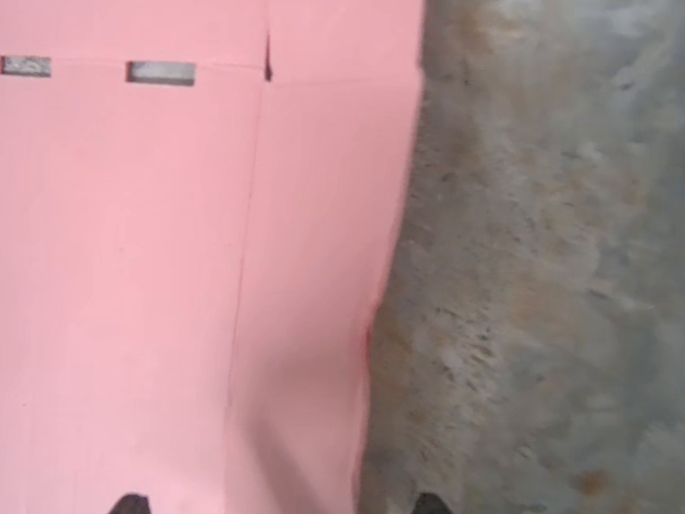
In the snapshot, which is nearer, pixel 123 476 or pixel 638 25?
pixel 638 25

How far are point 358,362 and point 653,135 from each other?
2.51 inches

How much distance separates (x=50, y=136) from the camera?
0.129 meters

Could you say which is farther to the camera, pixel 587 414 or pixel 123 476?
pixel 123 476

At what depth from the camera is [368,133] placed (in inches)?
4.08

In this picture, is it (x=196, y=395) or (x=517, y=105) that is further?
(x=196, y=395)

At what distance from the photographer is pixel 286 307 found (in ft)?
0.368

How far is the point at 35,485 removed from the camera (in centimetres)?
14.3

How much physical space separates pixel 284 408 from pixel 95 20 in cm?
9.8

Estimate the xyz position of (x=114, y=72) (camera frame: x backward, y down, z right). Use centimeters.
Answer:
(-12.2, -4.2, -5.7)

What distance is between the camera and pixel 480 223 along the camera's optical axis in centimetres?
10.5

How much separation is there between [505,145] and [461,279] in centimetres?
2.5

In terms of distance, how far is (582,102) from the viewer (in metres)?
0.098

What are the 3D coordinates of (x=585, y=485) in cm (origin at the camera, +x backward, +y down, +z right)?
(-10.5, 3.8, 4.2)

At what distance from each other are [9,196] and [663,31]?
0.498 feet

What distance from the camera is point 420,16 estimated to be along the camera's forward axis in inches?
3.97

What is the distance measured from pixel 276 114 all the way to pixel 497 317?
2.25 inches

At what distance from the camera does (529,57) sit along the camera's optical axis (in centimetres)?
10.0

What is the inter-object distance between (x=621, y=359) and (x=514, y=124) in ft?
0.139

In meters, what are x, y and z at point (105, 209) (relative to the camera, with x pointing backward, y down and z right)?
(-0.126, -0.011, -0.060)

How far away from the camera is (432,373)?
11.0cm
